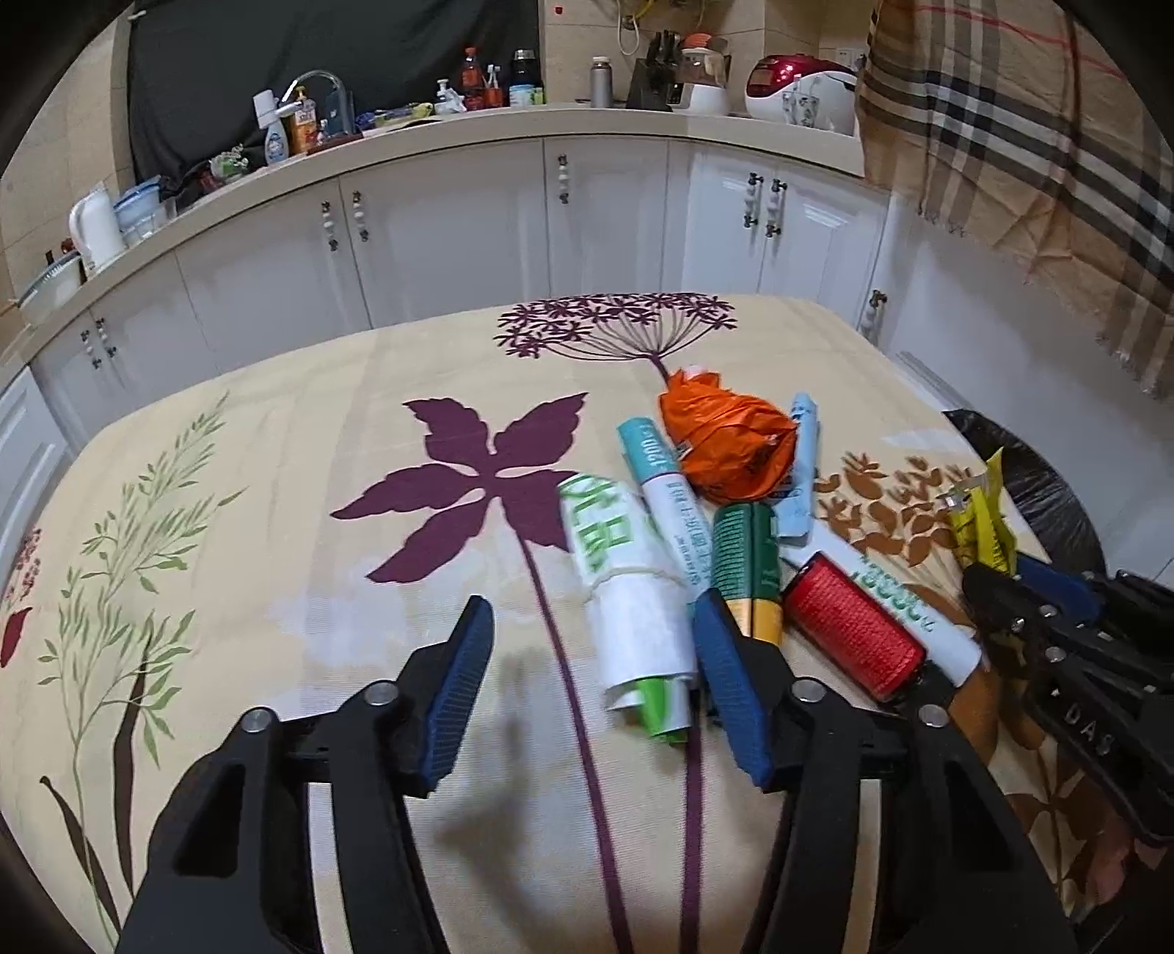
### Tell me how wide the orange bag at x=735, y=442 is. A rough figure will do.
4 cm

### how long is the orange bag at x=735, y=442
A rough figure will do.
6 cm

### What's the camera's distance to the orange bag at x=735, y=442? A rough figure will do.
16 cm

